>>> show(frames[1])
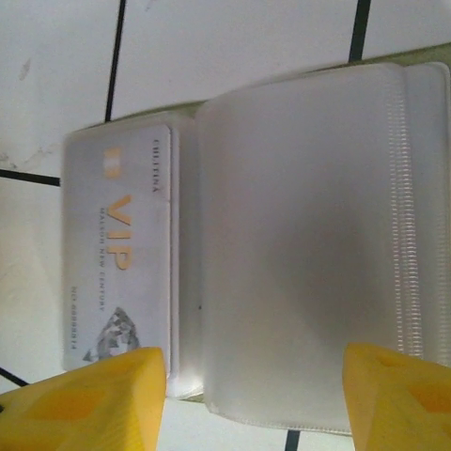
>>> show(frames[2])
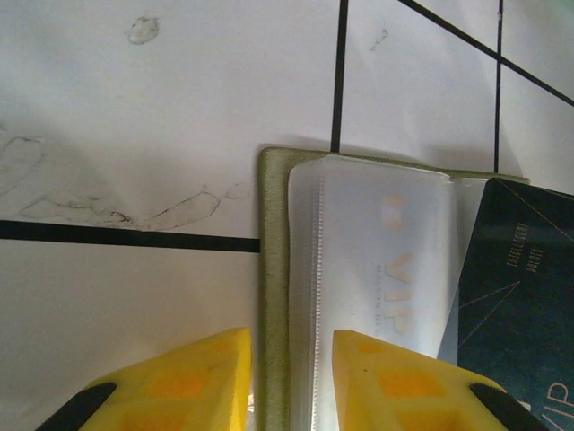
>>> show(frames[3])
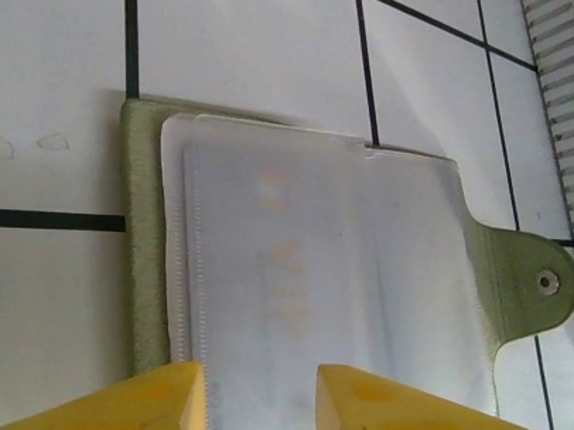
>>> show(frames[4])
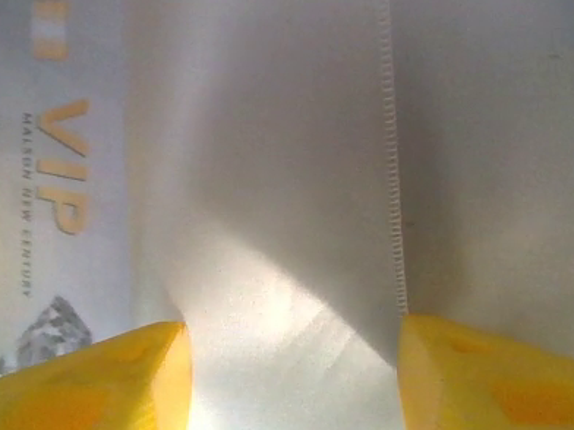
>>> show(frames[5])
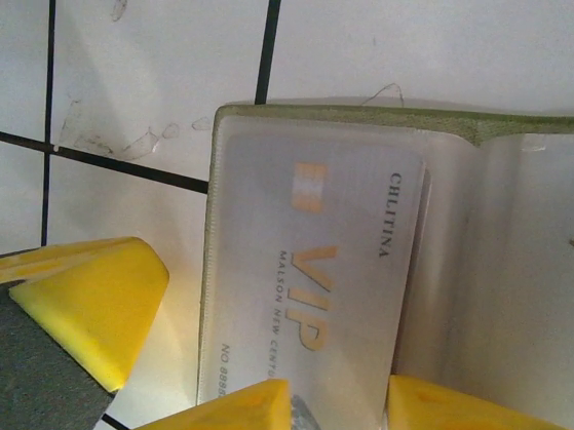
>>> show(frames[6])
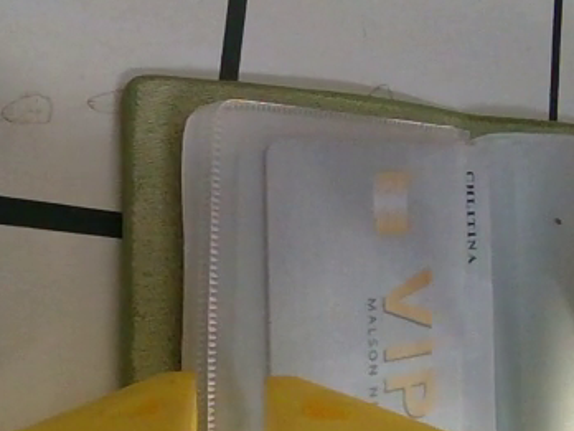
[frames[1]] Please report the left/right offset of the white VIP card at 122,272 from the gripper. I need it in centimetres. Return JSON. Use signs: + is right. {"right_cm": -4.6}
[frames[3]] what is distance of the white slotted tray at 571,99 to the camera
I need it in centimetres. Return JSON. {"result_cm": 29.8}
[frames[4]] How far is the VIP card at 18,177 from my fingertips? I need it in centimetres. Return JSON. {"result_cm": 6.5}
